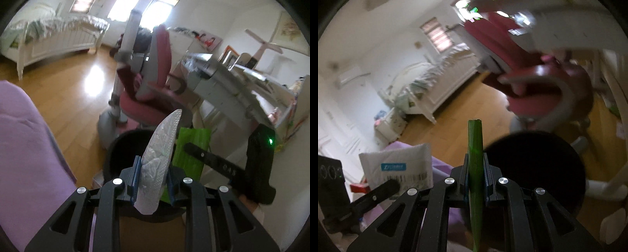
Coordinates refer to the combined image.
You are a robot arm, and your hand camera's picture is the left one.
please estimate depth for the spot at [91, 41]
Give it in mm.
1612 mm
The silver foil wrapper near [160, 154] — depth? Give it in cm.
9.7 cm
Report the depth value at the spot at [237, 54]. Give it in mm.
794 mm
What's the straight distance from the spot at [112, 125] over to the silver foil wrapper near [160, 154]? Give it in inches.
28.6 in
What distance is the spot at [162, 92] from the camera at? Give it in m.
0.397 m
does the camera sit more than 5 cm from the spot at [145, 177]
yes
